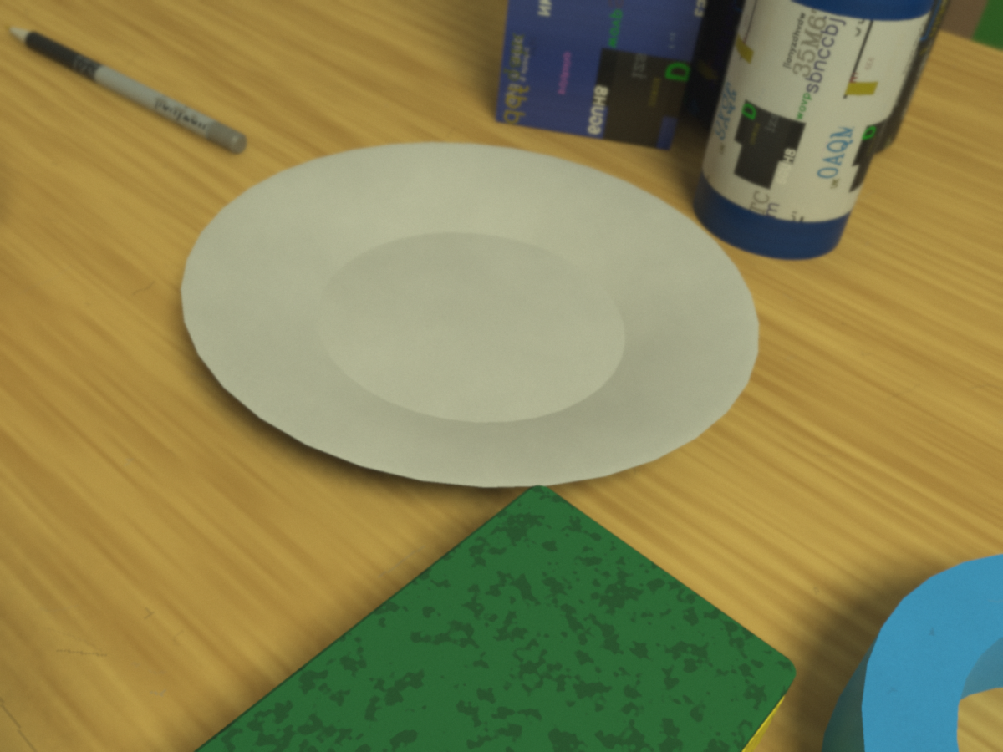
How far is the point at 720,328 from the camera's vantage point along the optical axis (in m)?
0.26

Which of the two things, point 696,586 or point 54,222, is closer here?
point 696,586

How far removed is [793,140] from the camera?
291 millimetres

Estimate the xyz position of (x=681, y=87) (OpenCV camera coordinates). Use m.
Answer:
(0.065, -0.105, 0.351)

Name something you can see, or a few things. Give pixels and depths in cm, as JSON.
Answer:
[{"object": "pen", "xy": [134, 91], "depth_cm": 34.7}]

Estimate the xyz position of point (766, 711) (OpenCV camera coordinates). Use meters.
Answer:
(0.044, 0.056, 0.162)

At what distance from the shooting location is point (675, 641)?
0.17 m

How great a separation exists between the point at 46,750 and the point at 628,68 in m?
0.28

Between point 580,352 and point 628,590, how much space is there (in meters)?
0.10

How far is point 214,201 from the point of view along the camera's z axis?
0.31 metres

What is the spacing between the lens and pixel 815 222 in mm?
309

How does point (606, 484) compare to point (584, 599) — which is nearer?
point (584, 599)

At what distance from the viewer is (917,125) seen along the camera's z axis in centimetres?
41.0

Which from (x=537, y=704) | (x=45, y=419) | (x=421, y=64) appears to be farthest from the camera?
(x=421, y=64)

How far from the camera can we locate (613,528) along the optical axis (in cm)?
22.2

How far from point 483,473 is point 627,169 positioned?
182 mm

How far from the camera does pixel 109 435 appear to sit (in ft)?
0.75

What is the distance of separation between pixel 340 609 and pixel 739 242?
0.617 feet
